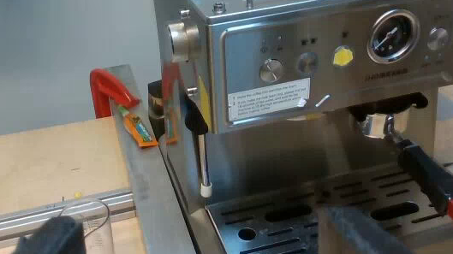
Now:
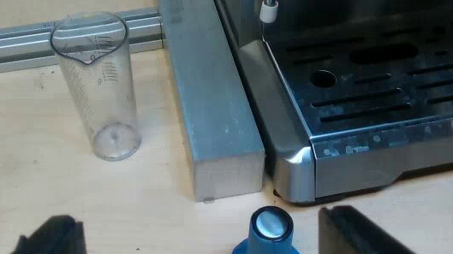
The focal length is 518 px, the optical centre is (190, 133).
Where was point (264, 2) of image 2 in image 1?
[202, 184]
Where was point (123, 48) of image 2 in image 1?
[107, 222]
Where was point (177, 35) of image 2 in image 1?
[145, 208]
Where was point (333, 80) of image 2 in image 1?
[254, 234]
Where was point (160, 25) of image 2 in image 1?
[132, 200]
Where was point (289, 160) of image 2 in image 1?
out of view
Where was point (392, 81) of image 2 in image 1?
[294, 233]
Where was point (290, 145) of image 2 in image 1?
out of view
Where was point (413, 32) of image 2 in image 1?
[308, 196]
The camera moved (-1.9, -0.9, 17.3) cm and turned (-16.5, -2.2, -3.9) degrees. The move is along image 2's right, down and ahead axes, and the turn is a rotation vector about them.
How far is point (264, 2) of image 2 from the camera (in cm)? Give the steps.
Match in image 1: (202, 184)
Lens distortion: small
Without the rotation = (202, 184) rotated by (16.5, 2.2, 3.9) degrees = (224, 35)
Shift in x = 224 − 264 = -40 px
Pixels from centre = 224 − 190 = 34 px
Depth = (focal length × move right − pixels from centre × move ahead) ÷ shift = (518 × (-1.9) − 34 × 17.3) ÷ (-40) = (-984.2 − 588.2) ÷ (-40) = -1572.4 ÷ (-40) = 39.3 cm
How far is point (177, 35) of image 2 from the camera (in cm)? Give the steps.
Match in image 1: (145, 208)
Lens distortion: small
Without the rotation = (145, 208) rotated by (16.5, 2.2, 3.9) degrees = (165, 55)
Shift in y = 55 − 35 = 20 px
Pixels from centre = 55 − 133 = -78 px
Depth = (focal length × move down − pixels from centre × move ahead) ÷ shift = (518 × (-0.9) − (-78) × 17.3) ÷ 20 = (-466.2 − (-1349.4)) ÷ 20 = 883.2 ÷ 20 = 44.2 cm
